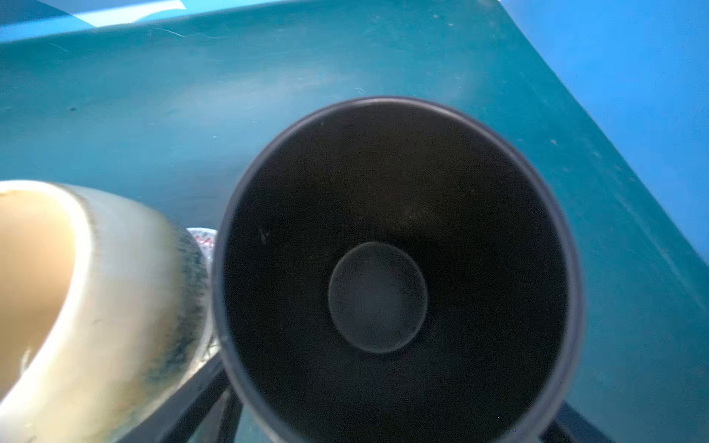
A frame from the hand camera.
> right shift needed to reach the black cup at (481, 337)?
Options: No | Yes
Yes
